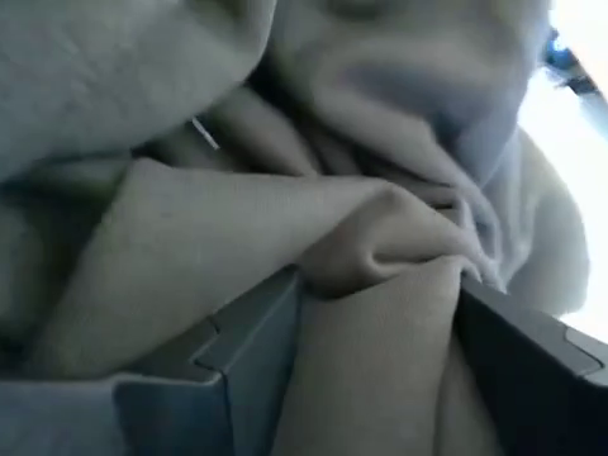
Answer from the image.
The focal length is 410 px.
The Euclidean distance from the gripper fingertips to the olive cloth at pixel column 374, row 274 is 1.7 centimeters.
